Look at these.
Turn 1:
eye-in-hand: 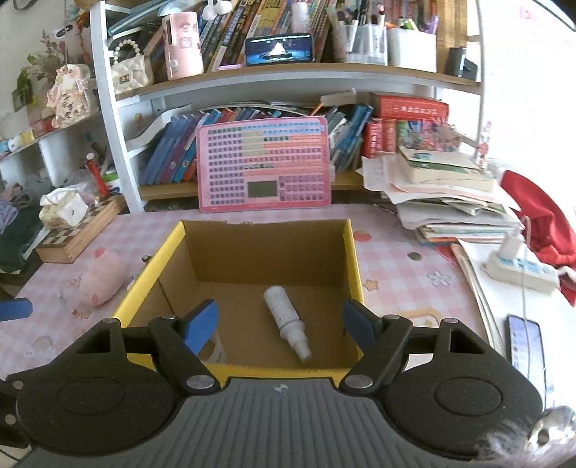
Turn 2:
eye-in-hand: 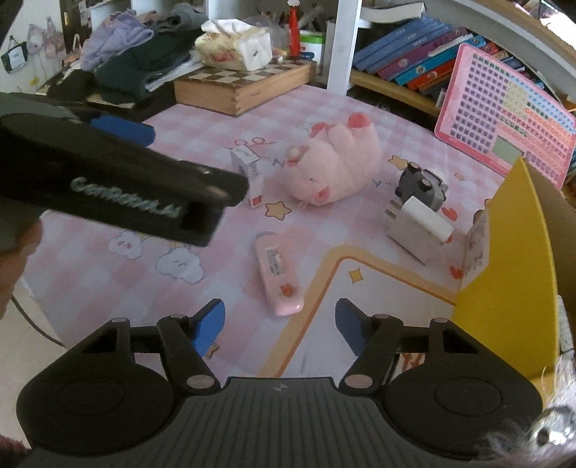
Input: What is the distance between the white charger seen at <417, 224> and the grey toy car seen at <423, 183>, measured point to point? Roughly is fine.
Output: ~58 mm
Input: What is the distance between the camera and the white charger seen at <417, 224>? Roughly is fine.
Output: The white charger seen at <417, 224> sits about 216 mm away.
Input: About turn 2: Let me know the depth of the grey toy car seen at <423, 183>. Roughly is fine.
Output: Somewhere near 244 mm.
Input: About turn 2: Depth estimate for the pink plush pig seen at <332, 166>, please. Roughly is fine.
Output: It's roughly 229 mm from the lens.
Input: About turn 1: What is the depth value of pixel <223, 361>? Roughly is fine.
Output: Depth: 312 mm.
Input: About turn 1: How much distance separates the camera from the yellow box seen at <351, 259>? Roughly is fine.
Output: It's about 289 mm away.
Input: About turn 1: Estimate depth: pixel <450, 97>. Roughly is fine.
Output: About 680 mm from the camera.
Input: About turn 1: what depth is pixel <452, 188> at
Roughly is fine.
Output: I'd say 445 mm.
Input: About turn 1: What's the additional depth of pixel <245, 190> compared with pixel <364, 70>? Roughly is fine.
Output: I'd say 161 mm.
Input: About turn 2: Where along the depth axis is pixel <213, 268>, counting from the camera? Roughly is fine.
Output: Its depth is about 218 mm.
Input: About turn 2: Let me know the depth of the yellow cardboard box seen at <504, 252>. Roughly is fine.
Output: Its depth is about 152 mm.
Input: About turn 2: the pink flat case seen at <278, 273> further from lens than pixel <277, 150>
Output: No
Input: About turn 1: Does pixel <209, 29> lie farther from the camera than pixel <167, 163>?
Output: No
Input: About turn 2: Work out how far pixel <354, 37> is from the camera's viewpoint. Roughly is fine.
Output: Looks like 398 mm.
